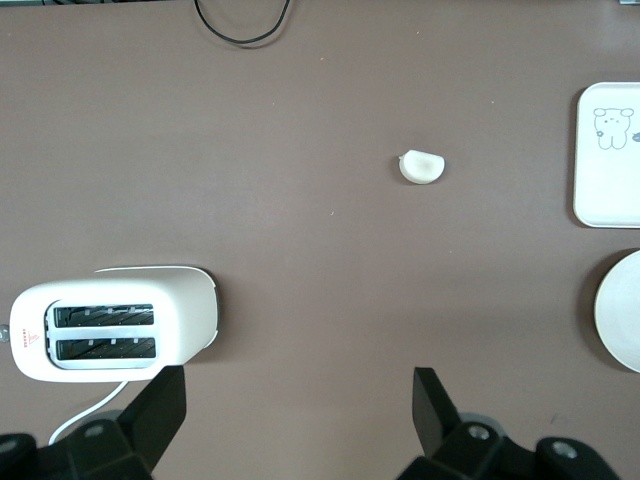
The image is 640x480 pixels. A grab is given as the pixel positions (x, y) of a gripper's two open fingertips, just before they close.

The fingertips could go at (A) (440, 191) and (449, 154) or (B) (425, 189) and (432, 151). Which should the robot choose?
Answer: B

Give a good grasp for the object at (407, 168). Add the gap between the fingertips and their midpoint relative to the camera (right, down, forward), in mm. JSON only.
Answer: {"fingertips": [[414, 188], [423, 148]], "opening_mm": 62, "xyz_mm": [149, -118, 603]}

